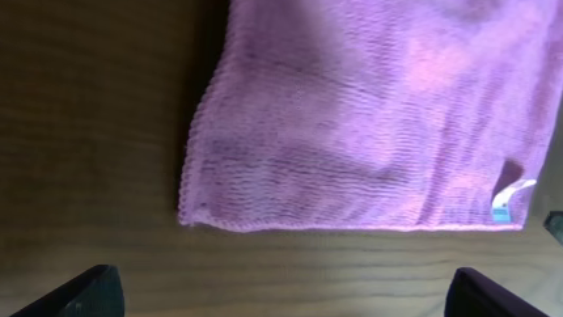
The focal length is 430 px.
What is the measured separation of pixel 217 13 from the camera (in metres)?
0.134

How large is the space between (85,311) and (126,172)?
5.5 centimetres

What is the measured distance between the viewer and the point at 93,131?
120 mm

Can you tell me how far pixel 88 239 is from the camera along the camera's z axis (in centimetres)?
12.7

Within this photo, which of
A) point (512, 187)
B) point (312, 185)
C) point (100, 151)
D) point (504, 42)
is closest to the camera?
point (100, 151)

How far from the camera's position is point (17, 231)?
0.114 m

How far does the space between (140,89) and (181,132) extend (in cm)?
1.9

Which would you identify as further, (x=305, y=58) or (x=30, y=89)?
(x=305, y=58)

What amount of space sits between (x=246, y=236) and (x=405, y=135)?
0.090 metres

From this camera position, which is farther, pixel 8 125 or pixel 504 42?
pixel 504 42

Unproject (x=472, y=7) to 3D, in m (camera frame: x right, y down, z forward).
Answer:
(0.097, -0.077, 0.213)

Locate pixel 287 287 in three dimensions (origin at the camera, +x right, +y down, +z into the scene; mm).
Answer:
(2, 56, 188)

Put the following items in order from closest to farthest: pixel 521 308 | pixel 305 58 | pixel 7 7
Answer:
pixel 521 308, pixel 7 7, pixel 305 58

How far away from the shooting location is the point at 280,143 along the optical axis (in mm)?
158

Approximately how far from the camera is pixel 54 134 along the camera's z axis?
11.3cm

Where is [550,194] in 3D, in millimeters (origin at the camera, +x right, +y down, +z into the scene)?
(239, 32, 377)

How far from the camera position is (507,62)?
254 millimetres

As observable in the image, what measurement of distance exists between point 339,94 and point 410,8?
52 millimetres

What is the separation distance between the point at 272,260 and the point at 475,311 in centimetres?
10.4

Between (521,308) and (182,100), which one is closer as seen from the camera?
(521,308)

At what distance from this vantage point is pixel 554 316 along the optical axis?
0.475m

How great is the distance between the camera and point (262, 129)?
14.9cm

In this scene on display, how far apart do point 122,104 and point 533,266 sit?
401 mm
